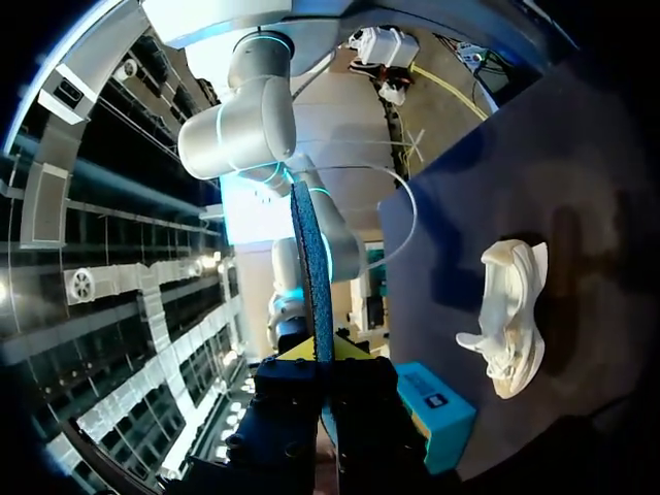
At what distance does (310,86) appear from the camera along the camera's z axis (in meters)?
2.088

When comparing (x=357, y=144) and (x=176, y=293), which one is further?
(x=176, y=293)

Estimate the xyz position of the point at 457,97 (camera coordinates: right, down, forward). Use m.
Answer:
(0.937, -1.126, 1.070)

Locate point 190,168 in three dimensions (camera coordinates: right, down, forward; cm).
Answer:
(-20.8, -12.7, 26.4)

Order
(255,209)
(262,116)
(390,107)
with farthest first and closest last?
(390,107) → (255,209) → (262,116)

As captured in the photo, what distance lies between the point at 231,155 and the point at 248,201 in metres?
1.603

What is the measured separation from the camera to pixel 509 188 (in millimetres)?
280

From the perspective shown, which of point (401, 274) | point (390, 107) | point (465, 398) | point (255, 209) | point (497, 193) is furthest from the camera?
point (390, 107)

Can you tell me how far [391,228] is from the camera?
892mm

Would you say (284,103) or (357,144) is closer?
(284,103)

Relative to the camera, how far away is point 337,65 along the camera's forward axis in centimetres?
202.5

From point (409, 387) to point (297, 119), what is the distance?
2.464m

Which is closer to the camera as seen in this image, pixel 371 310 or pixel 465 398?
pixel 465 398

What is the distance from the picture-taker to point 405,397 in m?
0.479

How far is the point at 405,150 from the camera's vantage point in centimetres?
202.6

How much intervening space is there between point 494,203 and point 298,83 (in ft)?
8.940

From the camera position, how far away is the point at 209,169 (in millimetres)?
275

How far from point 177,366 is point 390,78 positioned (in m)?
6.185

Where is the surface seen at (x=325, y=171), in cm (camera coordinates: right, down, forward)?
(-2.8, -81.8, 210.0)

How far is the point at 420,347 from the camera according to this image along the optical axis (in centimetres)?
67.7

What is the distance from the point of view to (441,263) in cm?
54.5

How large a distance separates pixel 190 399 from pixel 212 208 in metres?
5.162

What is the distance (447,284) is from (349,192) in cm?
177.5
